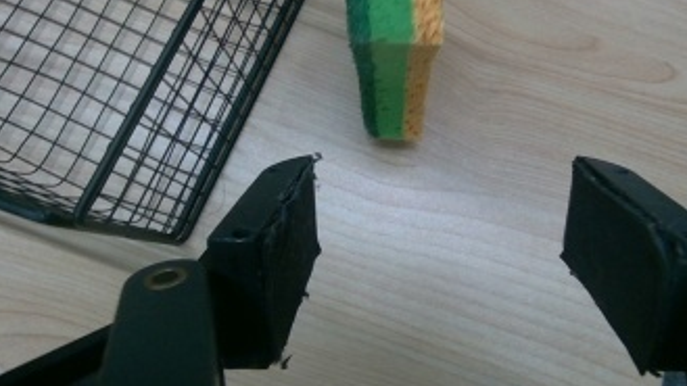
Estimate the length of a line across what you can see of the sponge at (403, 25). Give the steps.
Physical span: about 2.5 cm
Opposite edges: (349, 25), (441, 25)
Span in the image = 441 - 349 = 92 px
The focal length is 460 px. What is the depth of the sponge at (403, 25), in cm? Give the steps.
Depth = focal length * physical span / span in the image = 460 * 2.5 / 92 = 12.5 cm
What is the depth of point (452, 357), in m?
0.187
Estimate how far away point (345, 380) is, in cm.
18.4
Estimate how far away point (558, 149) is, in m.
0.213
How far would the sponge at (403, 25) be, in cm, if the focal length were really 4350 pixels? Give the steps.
Depth = focal length * physical span / span in the image = 4350 * 2.5 / 92 = 118.2 cm
